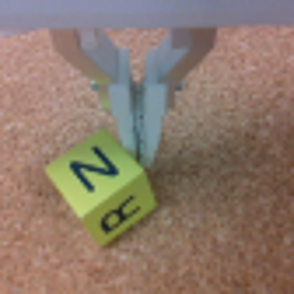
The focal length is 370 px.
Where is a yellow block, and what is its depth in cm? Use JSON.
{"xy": [106, 187], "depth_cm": 15.5}
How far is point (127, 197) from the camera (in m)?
0.162
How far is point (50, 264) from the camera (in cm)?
17.8
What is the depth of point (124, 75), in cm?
15.0
